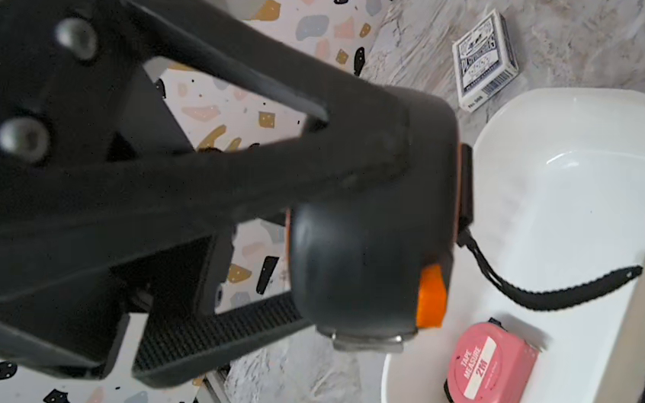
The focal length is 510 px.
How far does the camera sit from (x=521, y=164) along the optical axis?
1.271ft

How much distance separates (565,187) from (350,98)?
321mm

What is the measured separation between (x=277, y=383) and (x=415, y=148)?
58.1cm

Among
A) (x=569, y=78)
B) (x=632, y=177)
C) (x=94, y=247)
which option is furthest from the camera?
(x=569, y=78)

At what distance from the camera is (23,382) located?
752mm

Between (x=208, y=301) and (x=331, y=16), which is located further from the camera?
(x=331, y=16)

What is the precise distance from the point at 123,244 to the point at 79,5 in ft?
0.140

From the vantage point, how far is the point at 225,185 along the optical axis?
9.3 cm

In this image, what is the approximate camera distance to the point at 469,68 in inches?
19.99

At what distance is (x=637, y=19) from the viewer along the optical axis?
0.360m

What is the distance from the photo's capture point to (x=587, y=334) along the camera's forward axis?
31.1 cm

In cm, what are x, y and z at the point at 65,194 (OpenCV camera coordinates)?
(-3.8, -0.2, 9.0)

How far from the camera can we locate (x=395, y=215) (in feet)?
0.332

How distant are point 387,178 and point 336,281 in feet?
0.071

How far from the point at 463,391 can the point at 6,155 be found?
0.331 metres

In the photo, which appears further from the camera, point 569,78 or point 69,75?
point 569,78

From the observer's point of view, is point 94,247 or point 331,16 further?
point 331,16

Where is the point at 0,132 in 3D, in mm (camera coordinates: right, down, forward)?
(-48, -11, 92)

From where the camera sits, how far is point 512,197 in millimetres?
397

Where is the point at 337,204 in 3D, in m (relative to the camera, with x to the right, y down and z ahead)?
(0.004, 0.000, 0.102)

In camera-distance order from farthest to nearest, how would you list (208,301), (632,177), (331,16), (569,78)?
1. (331,16)
2. (569,78)
3. (632,177)
4. (208,301)

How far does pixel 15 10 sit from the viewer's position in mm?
99

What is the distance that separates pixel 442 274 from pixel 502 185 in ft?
1.044
